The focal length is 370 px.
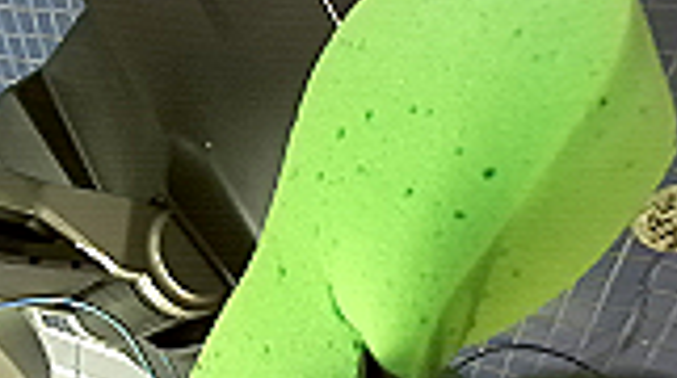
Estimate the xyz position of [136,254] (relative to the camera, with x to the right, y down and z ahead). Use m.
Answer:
(-0.192, 0.062, 0.344)

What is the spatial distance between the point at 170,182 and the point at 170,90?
100 millimetres

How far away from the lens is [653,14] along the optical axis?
452 millimetres

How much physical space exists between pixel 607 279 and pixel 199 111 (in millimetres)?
690

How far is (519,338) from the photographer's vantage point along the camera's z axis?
0.731 metres

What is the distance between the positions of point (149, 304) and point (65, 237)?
0.321ft

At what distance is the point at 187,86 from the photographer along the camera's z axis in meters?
0.359

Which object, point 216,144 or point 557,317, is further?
point 557,317

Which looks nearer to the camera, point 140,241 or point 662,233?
point 140,241

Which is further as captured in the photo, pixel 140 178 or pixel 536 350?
pixel 536 350

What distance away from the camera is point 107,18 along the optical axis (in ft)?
1.185

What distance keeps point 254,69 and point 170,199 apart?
17.5cm

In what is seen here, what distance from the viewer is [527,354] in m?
0.739

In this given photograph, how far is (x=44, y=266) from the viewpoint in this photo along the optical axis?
299mm

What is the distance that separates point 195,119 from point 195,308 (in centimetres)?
19.0

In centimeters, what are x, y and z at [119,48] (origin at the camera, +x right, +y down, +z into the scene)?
(-22.4, -14.4, 37.0)

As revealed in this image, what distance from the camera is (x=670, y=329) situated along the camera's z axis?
0.637 m

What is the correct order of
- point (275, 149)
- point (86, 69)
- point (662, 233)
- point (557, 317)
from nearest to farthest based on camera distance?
point (275, 149) < point (86, 69) < point (662, 233) < point (557, 317)

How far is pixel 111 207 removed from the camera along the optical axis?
34.0cm

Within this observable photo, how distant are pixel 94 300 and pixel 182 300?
0.094 m

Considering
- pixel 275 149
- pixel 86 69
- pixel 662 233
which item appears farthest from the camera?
pixel 662 233

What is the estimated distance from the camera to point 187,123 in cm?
37.5

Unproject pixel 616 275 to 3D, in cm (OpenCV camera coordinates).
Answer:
(46.5, 14.5, 62.0)
